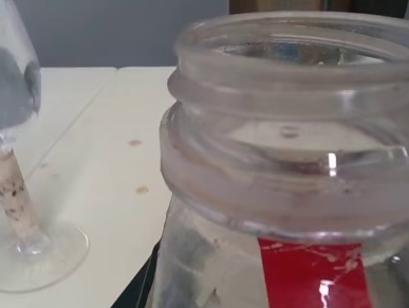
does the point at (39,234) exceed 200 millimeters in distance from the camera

yes

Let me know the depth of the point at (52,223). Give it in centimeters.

around 31.8 centimeters

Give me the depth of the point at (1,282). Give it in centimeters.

around 27.1 centimeters

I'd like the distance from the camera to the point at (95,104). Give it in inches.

around 20.1 inches

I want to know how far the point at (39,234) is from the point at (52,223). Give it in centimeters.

around 2.9 centimeters

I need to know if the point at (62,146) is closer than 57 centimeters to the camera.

yes

